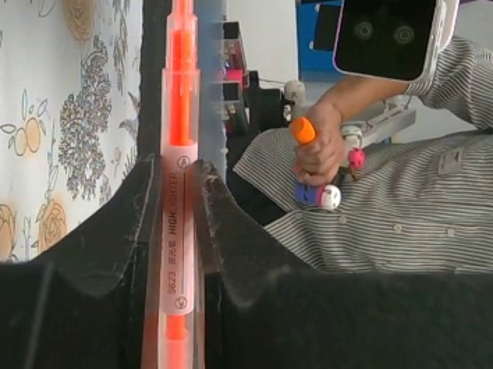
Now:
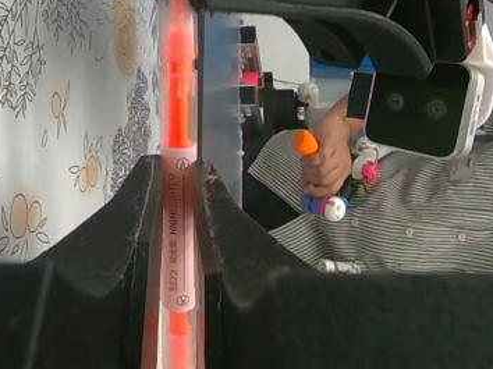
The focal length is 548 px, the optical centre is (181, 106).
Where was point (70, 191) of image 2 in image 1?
[2, 151]
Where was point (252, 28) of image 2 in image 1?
[235, 24]
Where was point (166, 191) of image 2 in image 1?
moved
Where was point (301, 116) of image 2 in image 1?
[287, 115]
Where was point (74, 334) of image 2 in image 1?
on the gripper
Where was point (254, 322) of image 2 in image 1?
on the gripper
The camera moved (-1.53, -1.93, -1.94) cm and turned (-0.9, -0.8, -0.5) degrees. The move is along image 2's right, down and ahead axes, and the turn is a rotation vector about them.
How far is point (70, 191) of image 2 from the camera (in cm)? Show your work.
Match in image 1: (2, 151)
Lens distortion: small
With the camera's turn undone = (2, 151) rotated by (0.9, 0.8, 0.5) degrees = (10, 141)
Parallax in x = 10 - 70 = -60 px
Pixels from centre = 10 - 181 = -171 px
Depth = (focal length * move right - pixels from centre * move ahead) / parallax = (548 * (-1.53) - (-171) * (-1.94)) / (-60) = (-838.44 - 331.74) / (-60) = -1170.18 / (-60) = 19.5 cm
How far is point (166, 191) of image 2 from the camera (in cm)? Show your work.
Match in image 1: it moved, so can't triangulate
Depth by eye ~ 14.8 cm
